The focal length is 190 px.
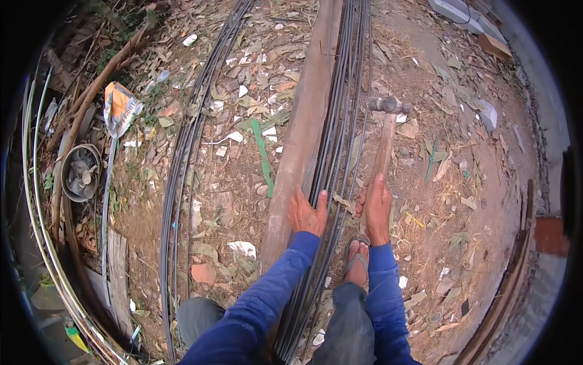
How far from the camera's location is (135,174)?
2.244ft

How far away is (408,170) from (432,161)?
13.5 cm

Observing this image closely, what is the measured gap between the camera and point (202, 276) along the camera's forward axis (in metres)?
0.674

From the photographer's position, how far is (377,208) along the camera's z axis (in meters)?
0.354

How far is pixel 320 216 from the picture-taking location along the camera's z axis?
0.454m

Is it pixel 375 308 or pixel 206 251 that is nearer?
pixel 375 308

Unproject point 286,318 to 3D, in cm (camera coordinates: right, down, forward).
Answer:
(-1.3, 47.2, 59.2)

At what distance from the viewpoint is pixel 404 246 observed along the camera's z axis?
59.3cm

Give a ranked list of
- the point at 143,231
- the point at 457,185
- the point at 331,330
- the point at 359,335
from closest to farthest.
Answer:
the point at 359,335 < the point at 331,330 < the point at 457,185 < the point at 143,231

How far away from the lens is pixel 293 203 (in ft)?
1.635

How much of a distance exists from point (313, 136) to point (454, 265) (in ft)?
2.734

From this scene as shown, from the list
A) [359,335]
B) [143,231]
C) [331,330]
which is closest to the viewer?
[359,335]

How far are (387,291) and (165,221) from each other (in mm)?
835

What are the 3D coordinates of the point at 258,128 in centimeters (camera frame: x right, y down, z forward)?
(-11.9, -24.4, 67.0)

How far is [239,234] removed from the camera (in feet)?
2.205

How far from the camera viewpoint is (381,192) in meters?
0.357

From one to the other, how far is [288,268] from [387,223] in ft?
0.769

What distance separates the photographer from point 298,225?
0.470 meters

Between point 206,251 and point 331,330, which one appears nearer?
point 331,330

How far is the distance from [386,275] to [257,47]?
969 mm

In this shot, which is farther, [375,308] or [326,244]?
[326,244]

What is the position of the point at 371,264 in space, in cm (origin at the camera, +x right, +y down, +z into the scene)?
(18.6, 16.2, 37.1)

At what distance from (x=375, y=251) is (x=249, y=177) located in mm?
493
